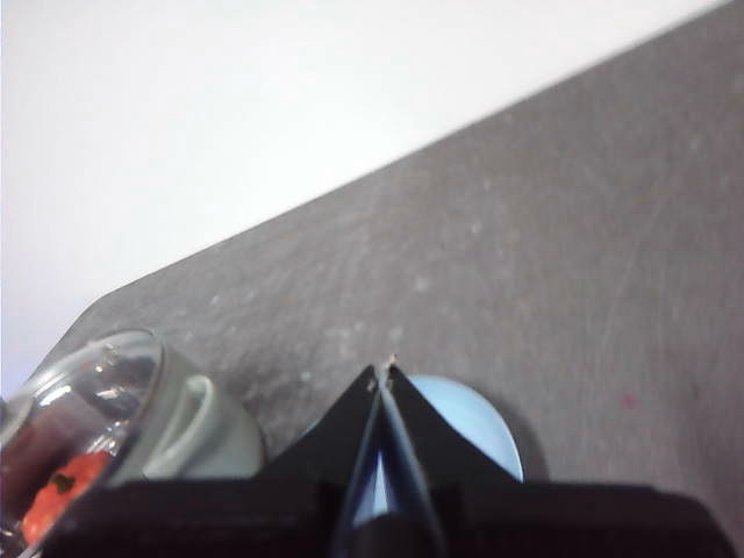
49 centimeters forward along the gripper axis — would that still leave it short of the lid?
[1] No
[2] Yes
1
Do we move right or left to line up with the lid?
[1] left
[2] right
1
